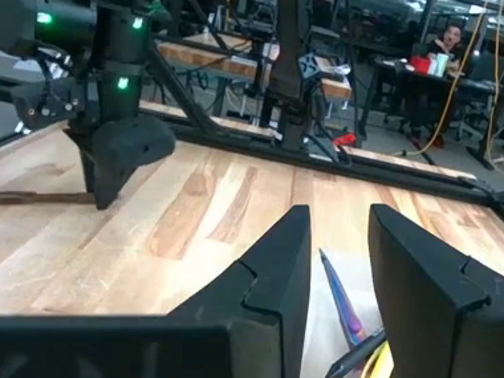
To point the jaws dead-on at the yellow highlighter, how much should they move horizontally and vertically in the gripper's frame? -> 3.5 centimeters to the right and 17.8 centimeters down to line up with the yellow highlighter.
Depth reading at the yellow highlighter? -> Close to 28.1 centimeters.
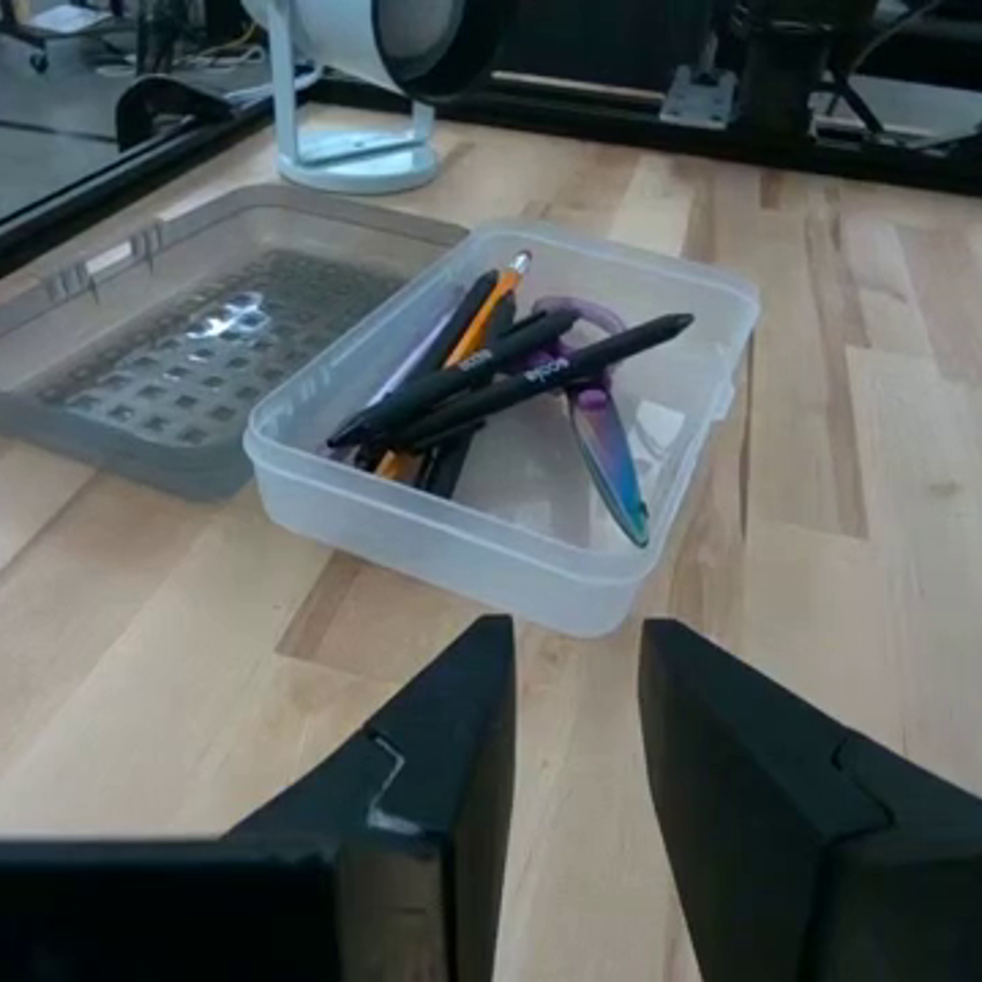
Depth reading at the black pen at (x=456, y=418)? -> Close to 30.3 centimeters.
